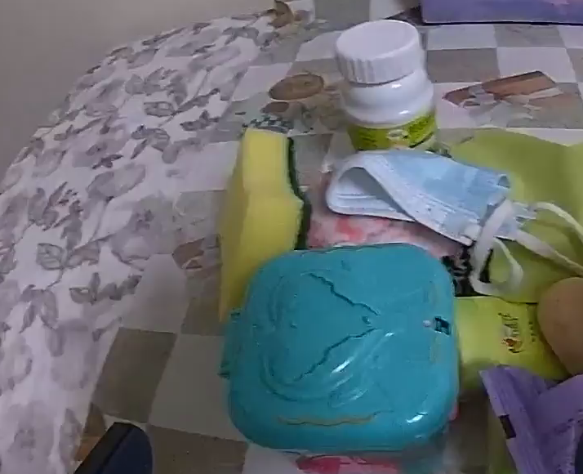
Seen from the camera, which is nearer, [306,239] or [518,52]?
[306,239]

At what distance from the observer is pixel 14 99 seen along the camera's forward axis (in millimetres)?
866

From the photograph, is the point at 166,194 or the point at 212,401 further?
the point at 166,194

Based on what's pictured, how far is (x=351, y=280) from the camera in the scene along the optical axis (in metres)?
0.182

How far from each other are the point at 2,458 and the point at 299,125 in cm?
34.4

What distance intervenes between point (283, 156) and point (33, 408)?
0.787 ft

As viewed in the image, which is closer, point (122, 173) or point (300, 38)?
point (122, 173)

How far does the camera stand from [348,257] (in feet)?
0.626

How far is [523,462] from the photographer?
15.1 centimetres

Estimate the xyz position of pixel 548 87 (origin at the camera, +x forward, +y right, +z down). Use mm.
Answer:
(358, 204, -127)

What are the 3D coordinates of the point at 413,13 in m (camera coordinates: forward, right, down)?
(0.497, 0.125, -0.246)

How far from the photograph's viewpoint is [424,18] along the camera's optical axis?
46.7cm

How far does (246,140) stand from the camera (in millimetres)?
275

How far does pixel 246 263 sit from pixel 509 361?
125mm

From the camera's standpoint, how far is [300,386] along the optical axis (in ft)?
0.527

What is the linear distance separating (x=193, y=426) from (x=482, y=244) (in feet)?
0.587

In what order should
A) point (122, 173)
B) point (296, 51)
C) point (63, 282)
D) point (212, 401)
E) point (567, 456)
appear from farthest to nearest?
point (296, 51) > point (122, 173) > point (63, 282) > point (212, 401) > point (567, 456)

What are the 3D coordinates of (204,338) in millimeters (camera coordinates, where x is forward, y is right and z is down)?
(296, -53, 60)

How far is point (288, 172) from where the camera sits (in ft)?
0.846

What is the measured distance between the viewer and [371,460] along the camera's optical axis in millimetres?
177

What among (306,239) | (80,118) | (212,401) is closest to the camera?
(306,239)

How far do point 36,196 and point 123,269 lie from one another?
0.660ft

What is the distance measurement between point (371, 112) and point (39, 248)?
0.317m
